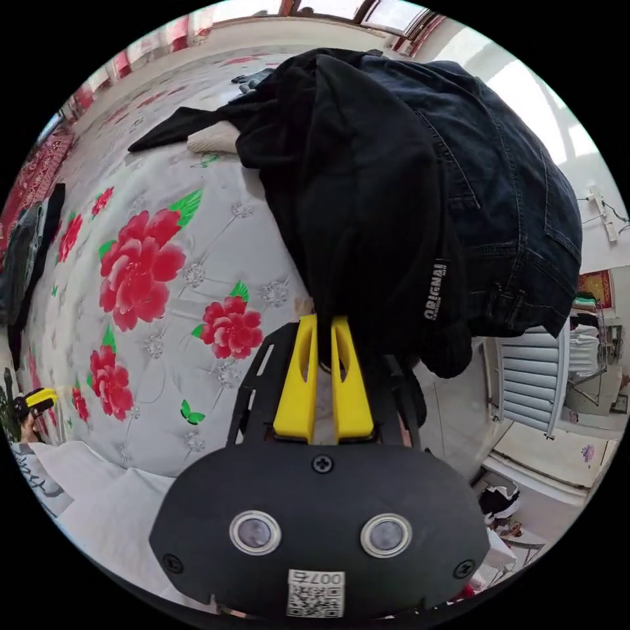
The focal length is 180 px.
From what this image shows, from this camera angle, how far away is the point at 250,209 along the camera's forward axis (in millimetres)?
332

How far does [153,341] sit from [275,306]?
0.863 ft

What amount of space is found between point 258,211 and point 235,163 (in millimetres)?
185

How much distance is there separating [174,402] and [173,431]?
2.60 inches

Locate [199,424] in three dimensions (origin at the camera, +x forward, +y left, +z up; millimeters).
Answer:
(282, 217, -199)

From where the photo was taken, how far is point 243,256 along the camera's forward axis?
1.064ft

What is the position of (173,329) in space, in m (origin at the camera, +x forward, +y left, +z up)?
(0.294, 0.265, -0.017)

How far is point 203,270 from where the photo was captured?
1.023 ft

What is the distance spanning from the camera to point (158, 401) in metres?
0.271

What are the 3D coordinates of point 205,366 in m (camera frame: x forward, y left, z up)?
(0.299, 0.196, -0.083)

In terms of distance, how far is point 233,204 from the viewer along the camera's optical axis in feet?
1.075

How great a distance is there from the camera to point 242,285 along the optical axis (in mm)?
320

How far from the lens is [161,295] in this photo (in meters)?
0.295

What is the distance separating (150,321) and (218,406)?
0.713 ft

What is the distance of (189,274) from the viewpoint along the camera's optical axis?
12.10 inches

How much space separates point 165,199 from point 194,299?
0.290 meters

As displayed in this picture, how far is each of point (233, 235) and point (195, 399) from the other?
325 millimetres

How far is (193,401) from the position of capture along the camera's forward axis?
0.943 ft
